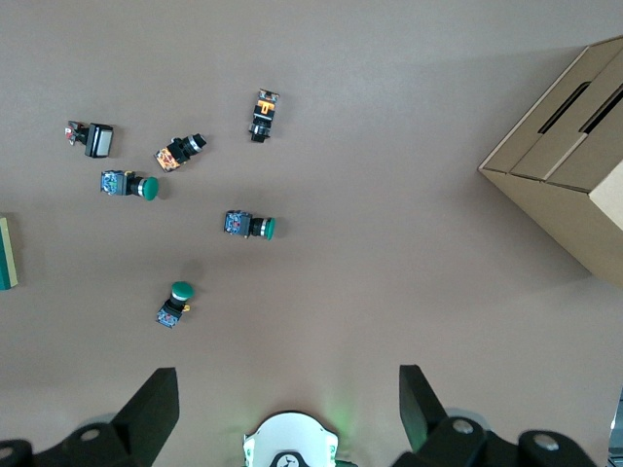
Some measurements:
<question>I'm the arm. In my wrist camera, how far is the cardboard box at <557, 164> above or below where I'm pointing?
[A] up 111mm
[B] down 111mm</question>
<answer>A</answer>
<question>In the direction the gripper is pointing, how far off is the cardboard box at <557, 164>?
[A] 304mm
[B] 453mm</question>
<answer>A</answer>
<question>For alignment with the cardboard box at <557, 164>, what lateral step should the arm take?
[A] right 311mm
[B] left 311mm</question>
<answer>A</answer>
